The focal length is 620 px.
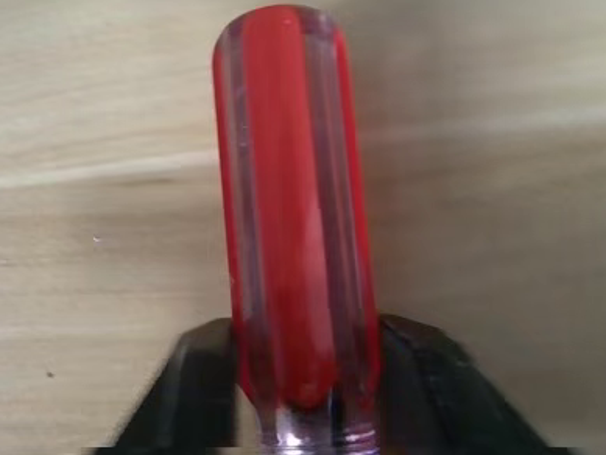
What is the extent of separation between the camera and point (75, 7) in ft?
0.45

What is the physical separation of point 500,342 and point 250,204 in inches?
1.99

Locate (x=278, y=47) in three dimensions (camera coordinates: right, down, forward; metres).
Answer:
(-0.005, -0.031, 0.110)

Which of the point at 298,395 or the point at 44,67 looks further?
the point at 44,67

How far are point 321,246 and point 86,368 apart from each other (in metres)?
0.06

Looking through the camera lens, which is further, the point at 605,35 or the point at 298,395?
the point at 605,35

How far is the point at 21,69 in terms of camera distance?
0.14m

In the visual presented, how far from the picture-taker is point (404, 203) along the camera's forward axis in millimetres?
117

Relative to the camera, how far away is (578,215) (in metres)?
0.12

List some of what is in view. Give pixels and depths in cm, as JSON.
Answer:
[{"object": "red-handled screwdriver", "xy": [298, 270], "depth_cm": 10.1}]

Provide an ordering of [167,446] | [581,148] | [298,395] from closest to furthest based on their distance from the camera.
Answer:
[167,446], [298,395], [581,148]

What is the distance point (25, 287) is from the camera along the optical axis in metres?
0.13

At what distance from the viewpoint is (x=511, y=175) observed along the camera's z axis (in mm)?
118

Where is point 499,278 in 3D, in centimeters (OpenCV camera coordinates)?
(3.5, 0.9, 11.3)

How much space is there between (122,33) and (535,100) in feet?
0.28

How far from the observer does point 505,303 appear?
112mm

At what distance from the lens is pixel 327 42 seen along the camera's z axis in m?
0.11
